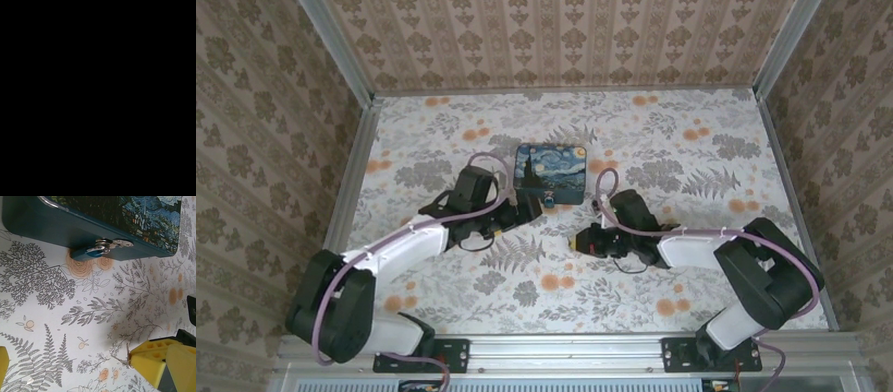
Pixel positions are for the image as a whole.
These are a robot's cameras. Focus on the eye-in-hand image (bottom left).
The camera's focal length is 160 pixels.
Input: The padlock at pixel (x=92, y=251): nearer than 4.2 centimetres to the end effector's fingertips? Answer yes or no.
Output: no
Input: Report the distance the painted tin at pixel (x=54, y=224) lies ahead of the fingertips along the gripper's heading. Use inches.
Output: 2.2 inches
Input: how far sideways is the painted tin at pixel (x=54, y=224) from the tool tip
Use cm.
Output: left by 2.3 centimetres
